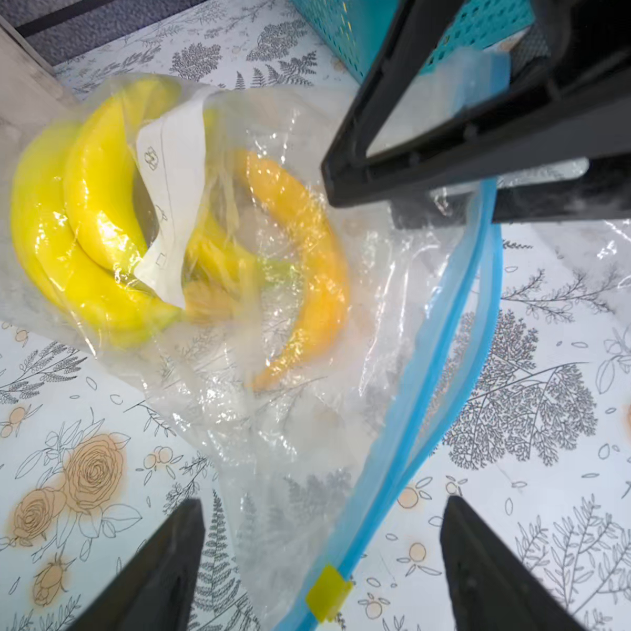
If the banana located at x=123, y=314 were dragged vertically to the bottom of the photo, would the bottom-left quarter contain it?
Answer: yes
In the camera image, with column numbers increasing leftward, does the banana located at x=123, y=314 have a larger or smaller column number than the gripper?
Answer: larger
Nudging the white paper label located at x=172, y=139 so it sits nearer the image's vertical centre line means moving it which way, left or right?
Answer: right
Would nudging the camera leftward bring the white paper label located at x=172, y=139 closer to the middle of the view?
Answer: yes
